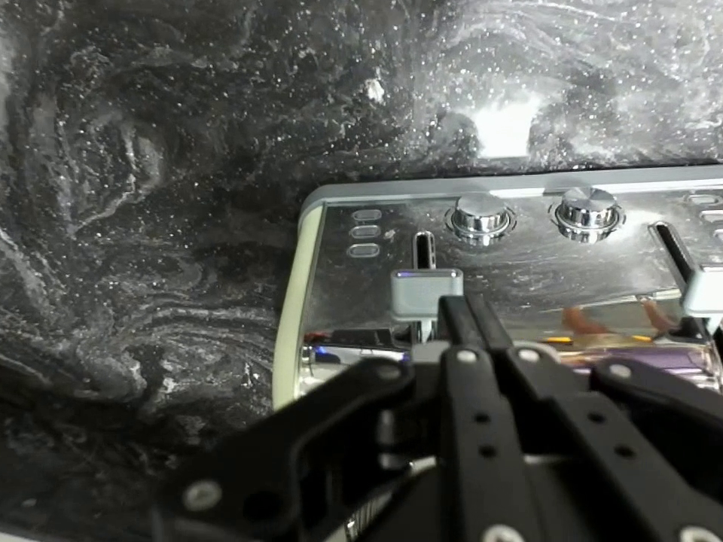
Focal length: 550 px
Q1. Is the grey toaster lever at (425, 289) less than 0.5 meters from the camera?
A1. Yes.

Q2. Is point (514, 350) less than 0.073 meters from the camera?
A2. No.

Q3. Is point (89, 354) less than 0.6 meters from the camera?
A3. Yes.

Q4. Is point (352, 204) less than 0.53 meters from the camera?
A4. Yes.

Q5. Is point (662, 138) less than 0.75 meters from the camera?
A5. Yes.

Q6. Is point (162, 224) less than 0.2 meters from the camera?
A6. No.

